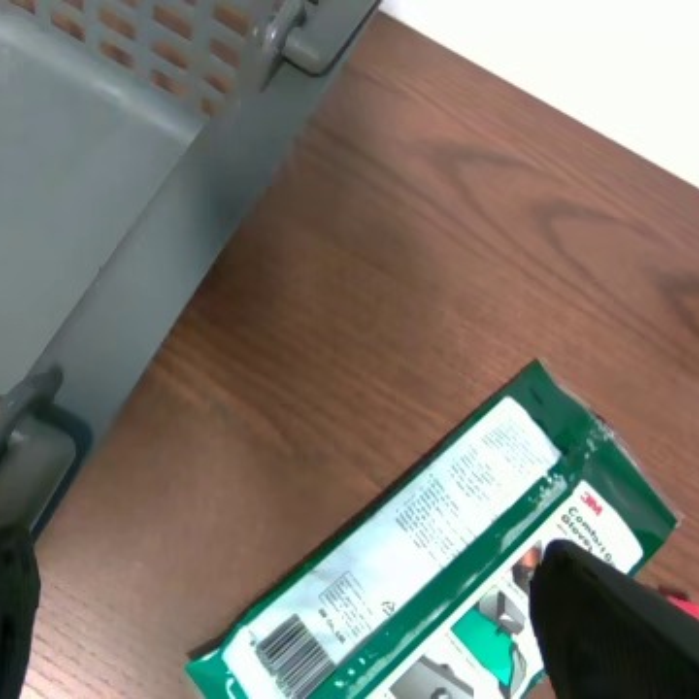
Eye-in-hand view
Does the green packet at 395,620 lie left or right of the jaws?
Looks like right.
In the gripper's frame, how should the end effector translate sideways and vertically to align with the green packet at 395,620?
You'd move 6.7 cm right and 22.2 cm down.
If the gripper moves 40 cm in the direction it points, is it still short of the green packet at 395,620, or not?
no
